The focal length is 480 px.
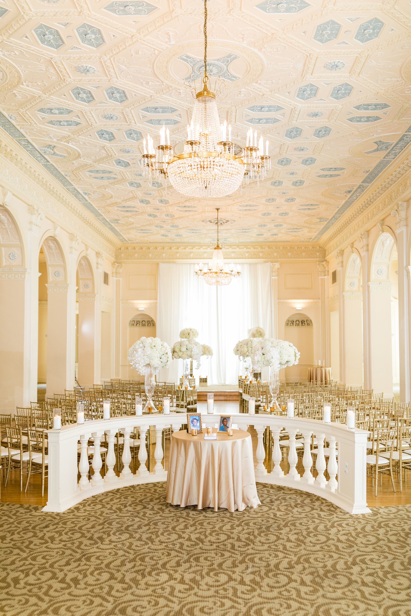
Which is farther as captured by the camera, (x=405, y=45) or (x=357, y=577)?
(x=405, y=45)

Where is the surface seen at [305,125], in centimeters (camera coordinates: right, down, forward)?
(183, -336, 885)

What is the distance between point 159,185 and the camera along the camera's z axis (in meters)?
12.1

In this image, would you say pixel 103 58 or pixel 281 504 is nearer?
pixel 281 504

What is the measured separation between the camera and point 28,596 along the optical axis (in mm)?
3447

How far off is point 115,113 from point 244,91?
2312mm

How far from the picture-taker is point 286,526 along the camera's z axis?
475 cm

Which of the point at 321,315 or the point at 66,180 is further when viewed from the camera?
the point at 321,315

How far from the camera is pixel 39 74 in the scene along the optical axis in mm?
6996

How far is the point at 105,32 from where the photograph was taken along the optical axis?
605cm

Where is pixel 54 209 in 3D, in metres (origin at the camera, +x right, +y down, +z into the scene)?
(-3.93, -2.55, 12.46)

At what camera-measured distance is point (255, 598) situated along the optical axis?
3.40m

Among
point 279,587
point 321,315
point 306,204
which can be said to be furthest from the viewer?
point 321,315

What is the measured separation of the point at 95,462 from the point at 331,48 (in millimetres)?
6180

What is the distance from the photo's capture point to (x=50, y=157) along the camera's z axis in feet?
34.0

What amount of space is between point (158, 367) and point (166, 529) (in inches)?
134

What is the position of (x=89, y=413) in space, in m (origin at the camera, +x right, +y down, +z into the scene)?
(-2.16, 1.96, 8.93)

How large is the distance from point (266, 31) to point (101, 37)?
211 cm

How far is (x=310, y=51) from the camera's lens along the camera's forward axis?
6.49m

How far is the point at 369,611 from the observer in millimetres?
3244

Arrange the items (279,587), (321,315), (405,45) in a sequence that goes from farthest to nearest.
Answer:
(321,315) → (405,45) → (279,587)

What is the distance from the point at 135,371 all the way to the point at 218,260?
7.30 m

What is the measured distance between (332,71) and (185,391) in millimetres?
7520
